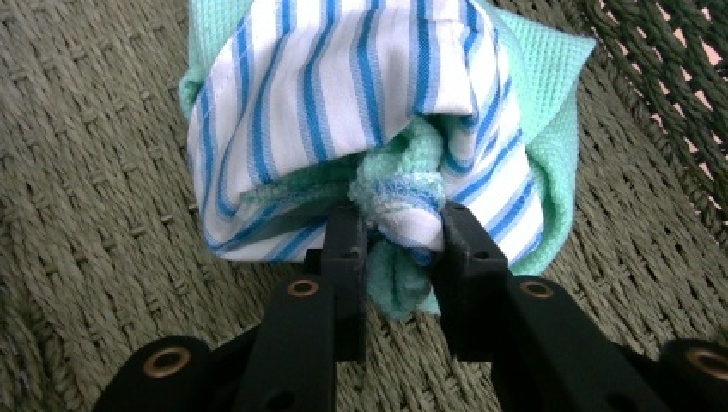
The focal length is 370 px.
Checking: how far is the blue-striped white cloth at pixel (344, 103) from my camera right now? It's 8.4 cm away.
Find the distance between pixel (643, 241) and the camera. It's 15.9 cm away.
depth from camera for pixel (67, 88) Around 14.5 cm.
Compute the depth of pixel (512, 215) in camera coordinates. About 10.4 cm from the camera.
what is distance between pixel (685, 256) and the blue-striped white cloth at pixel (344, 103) Roughly 16.9 cm in a straight line.
